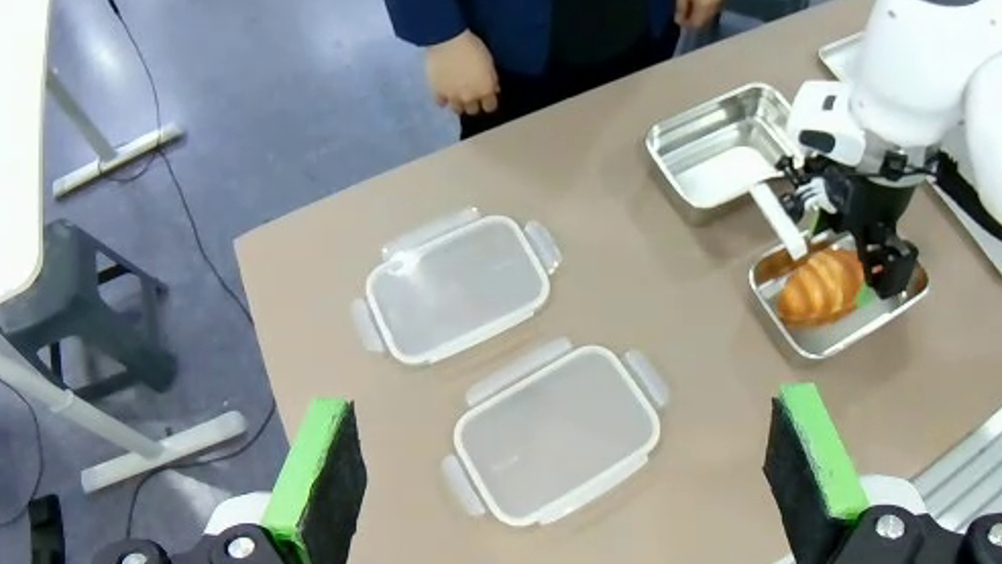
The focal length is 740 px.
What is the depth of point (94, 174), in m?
1.99
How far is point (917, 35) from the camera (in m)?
0.48
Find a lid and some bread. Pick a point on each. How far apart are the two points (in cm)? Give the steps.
Lid: pixel (563, 434), depth ≈ 71.1 cm
Bread: pixel (821, 292), depth ≈ 68.3 cm
Offset across the image ≈ 28.8 cm
Depth offset = 71.1 - 68.3 = 2.8 cm
Distance = √(offset across the image² + depth offset²) = √(28.8² + 2.8²) = 28.9 cm
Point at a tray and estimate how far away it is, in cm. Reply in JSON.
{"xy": [813, 343], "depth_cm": 74.9}
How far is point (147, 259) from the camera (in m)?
1.86
